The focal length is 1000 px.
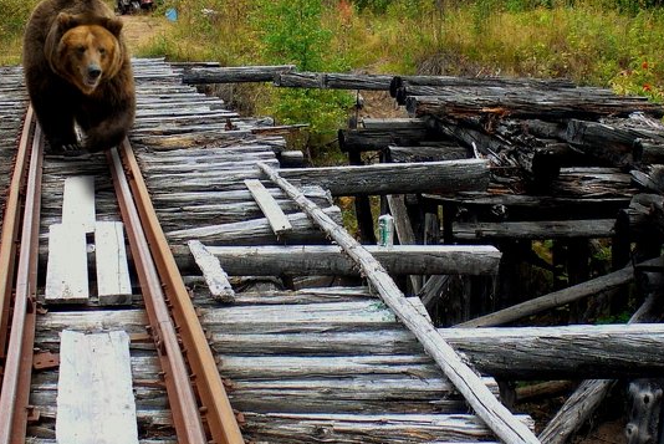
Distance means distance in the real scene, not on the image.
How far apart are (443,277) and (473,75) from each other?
7.18 meters

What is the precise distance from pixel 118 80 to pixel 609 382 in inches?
193

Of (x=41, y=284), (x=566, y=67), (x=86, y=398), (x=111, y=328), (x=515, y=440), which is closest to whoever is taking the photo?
(x=515, y=440)

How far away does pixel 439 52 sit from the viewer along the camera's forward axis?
16.5 metres

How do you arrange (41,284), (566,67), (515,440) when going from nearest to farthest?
(515,440) → (41,284) → (566,67)

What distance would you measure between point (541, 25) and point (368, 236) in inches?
261

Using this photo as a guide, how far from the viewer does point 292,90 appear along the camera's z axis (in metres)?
15.9

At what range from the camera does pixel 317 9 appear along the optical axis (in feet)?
51.1

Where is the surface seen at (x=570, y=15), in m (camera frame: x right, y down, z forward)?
(3.79, -3.28, 15.69)

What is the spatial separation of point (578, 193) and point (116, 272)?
3.92 m

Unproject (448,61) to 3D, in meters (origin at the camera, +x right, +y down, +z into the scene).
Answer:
(1.90, -2.61, 16.15)

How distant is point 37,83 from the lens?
8.96m

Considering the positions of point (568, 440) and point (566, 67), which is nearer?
point (568, 440)

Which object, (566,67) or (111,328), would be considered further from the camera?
(566,67)

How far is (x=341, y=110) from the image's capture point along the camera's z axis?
1629 cm

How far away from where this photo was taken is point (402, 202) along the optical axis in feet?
33.9

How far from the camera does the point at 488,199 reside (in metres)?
8.03

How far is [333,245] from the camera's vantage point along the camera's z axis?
18.5 ft

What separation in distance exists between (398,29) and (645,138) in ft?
40.2

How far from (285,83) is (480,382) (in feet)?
31.0

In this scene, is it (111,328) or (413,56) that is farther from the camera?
(413,56)

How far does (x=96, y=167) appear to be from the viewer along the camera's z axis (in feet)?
27.9

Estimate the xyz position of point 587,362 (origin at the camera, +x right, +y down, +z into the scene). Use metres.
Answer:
(1.07, 0.59, 4.13)
